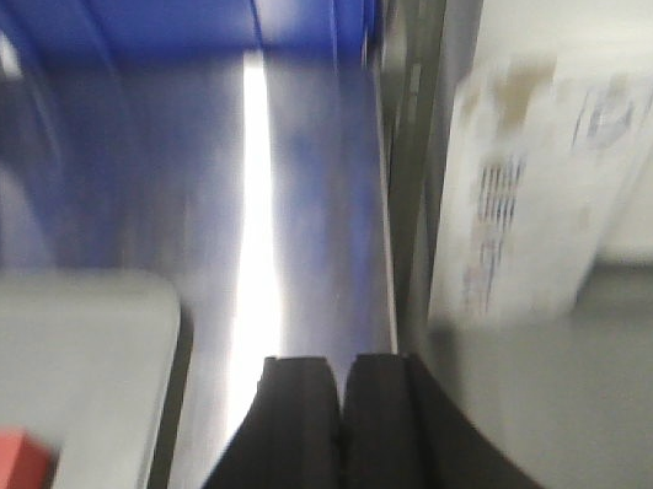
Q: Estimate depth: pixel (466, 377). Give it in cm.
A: 124.7 cm.
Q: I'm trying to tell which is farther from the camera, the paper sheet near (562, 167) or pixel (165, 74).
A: The paper sheet near (562, 167).
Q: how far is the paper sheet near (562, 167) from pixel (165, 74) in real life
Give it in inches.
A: 25.4 in.
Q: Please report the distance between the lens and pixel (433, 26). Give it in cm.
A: 66.6 cm.
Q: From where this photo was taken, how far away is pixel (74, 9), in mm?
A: 505 mm.
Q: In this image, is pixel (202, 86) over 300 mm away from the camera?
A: Yep.
